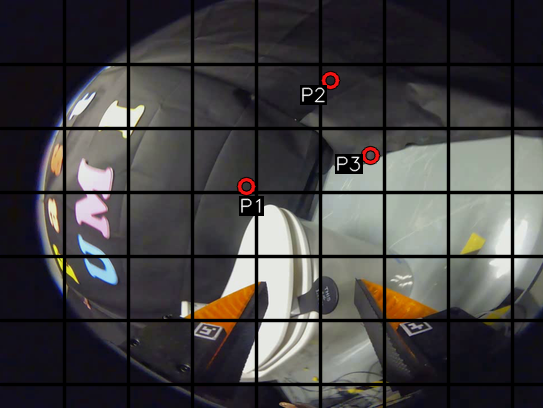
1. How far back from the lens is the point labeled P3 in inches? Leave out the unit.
24.9
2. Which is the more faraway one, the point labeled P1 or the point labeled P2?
point labeled P1
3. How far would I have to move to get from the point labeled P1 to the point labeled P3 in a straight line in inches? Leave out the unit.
20.4
